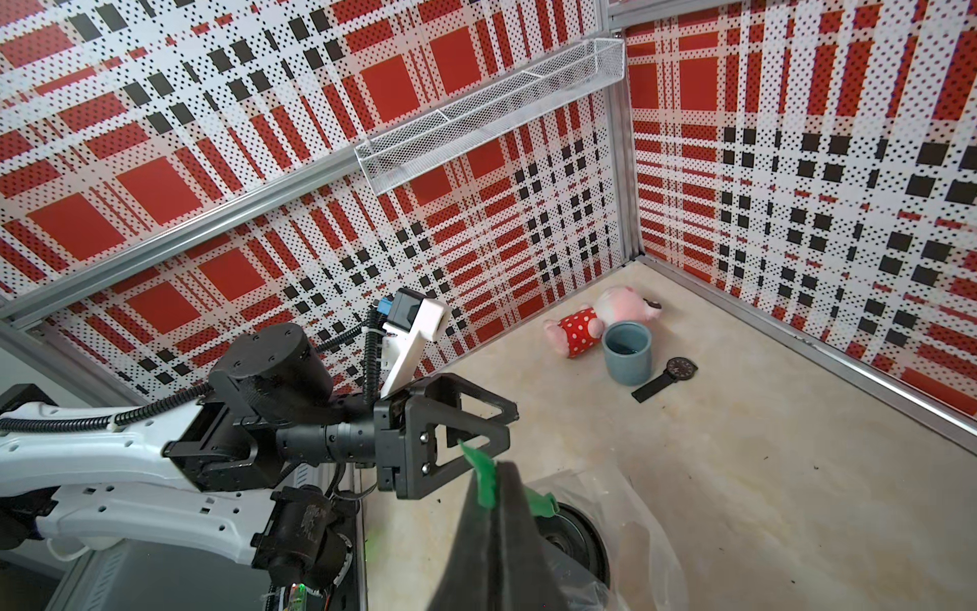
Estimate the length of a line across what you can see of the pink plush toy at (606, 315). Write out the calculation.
Physical span ≈ 17.7 cm
Edge pixels: (550, 343), (642, 298)
Span in the image = √((642 − 550)² + (343 − 298)²) = 102 px
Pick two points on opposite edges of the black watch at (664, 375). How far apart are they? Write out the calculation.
Physical span ≈ 10.9 cm
Edge pixels: (632, 392), (692, 362)
Span in the image = √((692 − 632)² + (392 − 362)²) = 67 px
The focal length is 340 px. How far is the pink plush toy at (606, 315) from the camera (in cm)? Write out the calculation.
Depth = focal length × physical span / span in the image = 340 × 17.7 / 102 = 59.0 cm
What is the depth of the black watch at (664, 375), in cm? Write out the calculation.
Depth = focal length × physical span / span in the image = 340 × 10.9 / 67 = 55.3 cm
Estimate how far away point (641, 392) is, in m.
0.554
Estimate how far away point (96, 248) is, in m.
0.493
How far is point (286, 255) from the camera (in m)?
0.592
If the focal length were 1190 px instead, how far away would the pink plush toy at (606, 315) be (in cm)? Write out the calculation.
Depth = focal length × physical span / span in the image = 1190 × 17.7 / 102 = 206.5 cm
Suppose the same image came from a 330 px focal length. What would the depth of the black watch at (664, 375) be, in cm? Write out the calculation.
Depth = focal length × physical span / span in the image = 330 × 10.9 / 67 = 53.7 cm
